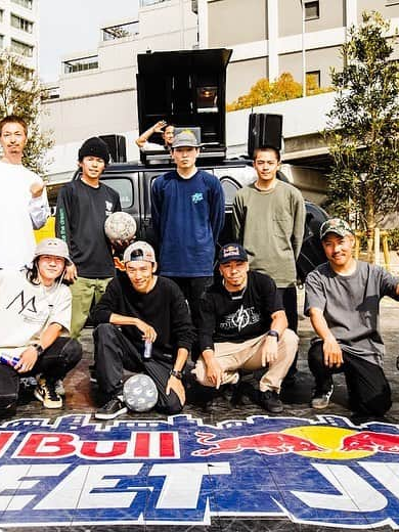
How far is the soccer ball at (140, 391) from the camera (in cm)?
451.2
